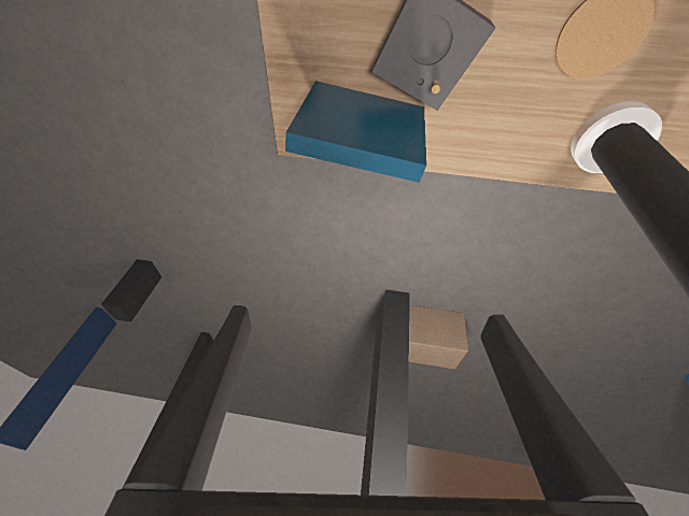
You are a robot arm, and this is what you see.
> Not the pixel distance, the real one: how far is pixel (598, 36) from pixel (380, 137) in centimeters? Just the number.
26
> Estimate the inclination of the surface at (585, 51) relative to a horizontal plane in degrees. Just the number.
0
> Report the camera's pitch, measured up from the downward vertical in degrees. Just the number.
48
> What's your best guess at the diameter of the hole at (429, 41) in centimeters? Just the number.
5
